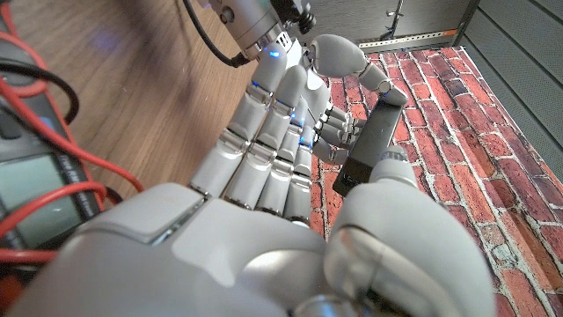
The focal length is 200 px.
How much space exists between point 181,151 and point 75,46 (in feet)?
0.396

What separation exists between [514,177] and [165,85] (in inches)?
34.75

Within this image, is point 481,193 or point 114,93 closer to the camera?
point 114,93

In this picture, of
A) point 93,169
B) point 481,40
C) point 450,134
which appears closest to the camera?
point 93,169

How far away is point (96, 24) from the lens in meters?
0.151

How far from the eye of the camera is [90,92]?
145 millimetres

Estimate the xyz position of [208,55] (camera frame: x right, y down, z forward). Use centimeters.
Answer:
(-12.1, -15.9, 30.8)

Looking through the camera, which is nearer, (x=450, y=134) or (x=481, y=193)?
(x=481, y=193)

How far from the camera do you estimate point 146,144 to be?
0.622ft

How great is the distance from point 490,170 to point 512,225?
0.521 feet

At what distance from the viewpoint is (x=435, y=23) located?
159.3 cm

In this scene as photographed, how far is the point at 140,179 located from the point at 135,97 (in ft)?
0.229

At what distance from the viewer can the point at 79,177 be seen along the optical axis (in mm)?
96

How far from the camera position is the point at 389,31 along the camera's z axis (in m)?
1.630

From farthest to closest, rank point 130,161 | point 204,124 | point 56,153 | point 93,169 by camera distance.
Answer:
1. point 204,124
2. point 130,161
3. point 93,169
4. point 56,153

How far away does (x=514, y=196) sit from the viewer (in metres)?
0.551

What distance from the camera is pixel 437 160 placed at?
25.39 inches

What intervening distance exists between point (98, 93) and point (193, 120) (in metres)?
0.116

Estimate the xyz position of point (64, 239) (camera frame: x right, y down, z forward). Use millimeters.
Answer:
(-100, 31, 89)

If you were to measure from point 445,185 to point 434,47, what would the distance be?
5.590ft

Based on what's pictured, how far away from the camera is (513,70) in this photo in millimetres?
1283

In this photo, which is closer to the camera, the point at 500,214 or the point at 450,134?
the point at 500,214

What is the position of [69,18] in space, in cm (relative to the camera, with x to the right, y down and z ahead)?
(-14.8, -9.3, 13.4)
